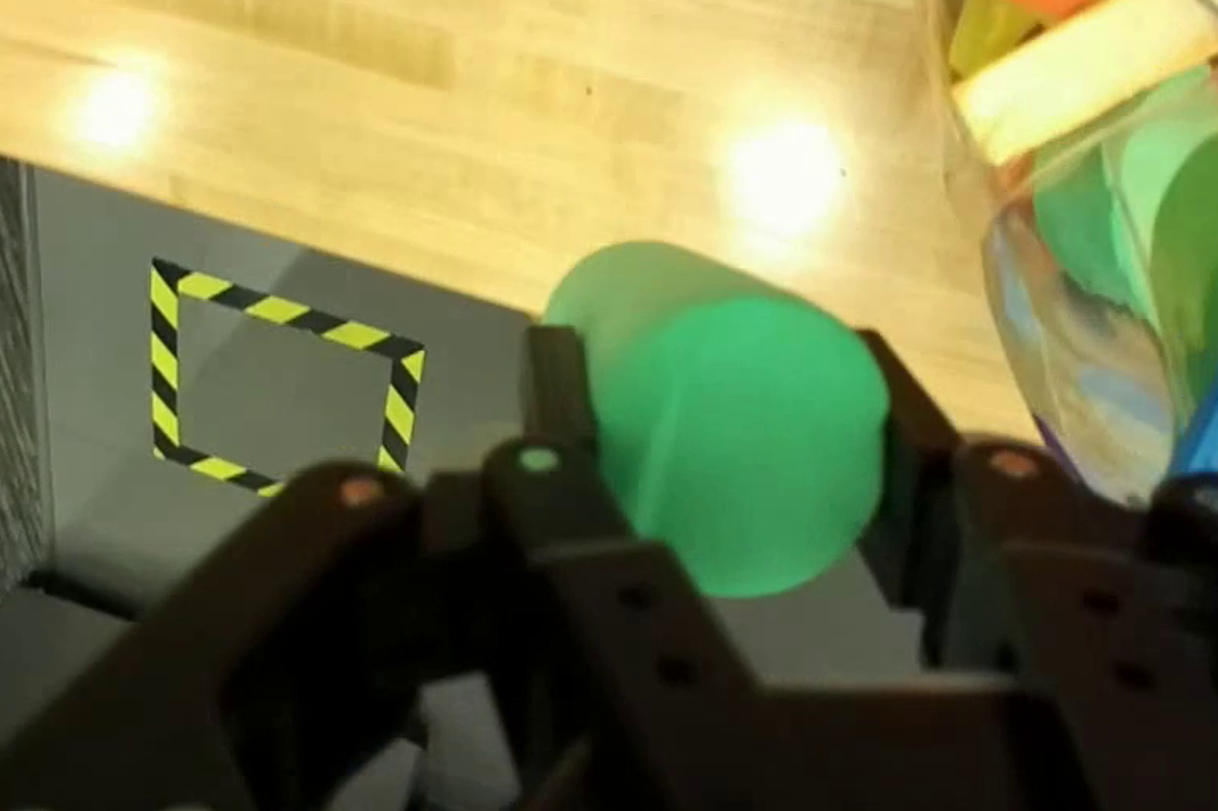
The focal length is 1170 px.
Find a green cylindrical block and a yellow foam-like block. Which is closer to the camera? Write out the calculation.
Green cylindrical block: pixel (734, 378), depth ≈ 14.6 cm
Yellow foam-like block: pixel (1144, 32), depth ≈ 26.6 cm
Comparison: 14.6 < 26.6
Closer: green cylindrical block
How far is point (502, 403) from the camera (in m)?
1.82
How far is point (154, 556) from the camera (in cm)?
228.7
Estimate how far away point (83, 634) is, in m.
2.30
